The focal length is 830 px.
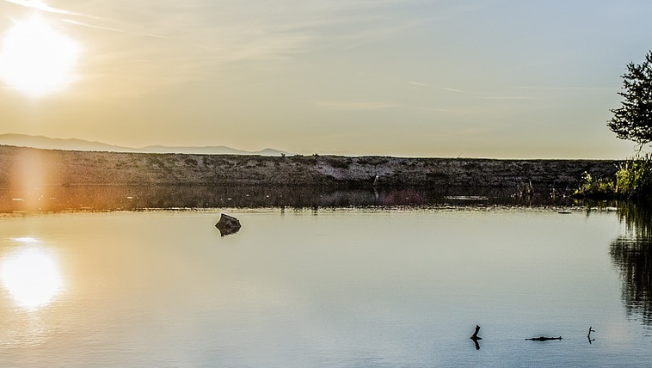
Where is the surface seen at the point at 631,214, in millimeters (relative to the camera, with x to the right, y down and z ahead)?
(10964, 1119, 30458)

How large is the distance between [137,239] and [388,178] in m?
47.6

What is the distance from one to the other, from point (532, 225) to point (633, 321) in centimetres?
1500

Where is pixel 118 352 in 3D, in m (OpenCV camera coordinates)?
(-2.05, 1.67, 7.98)

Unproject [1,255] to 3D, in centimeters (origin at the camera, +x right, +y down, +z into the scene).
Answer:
(-628, 139, 1558)

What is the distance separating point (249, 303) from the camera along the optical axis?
1081 cm

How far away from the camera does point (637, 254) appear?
1730 cm

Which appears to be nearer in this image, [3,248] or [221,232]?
[3,248]

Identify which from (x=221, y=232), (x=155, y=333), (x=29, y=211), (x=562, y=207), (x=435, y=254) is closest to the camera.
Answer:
(x=155, y=333)

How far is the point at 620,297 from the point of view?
464 inches

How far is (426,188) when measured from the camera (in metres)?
60.6

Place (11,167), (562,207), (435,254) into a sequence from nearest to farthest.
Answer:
1. (435,254)
2. (562,207)
3. (11,167)

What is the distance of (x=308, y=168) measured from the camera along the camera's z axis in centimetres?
6645

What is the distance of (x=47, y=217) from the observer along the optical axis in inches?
1015

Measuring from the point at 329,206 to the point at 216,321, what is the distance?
988 inches

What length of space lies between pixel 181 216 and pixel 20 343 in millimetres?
19509

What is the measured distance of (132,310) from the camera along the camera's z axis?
33.3 feet

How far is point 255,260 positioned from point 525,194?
1449 inches

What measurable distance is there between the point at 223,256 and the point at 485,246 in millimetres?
6090

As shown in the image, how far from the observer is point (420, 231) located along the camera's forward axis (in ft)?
73.5

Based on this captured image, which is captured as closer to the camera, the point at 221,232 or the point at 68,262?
the point at 68,262

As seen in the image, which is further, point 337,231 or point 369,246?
point 337,231

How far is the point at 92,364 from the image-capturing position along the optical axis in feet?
24.7
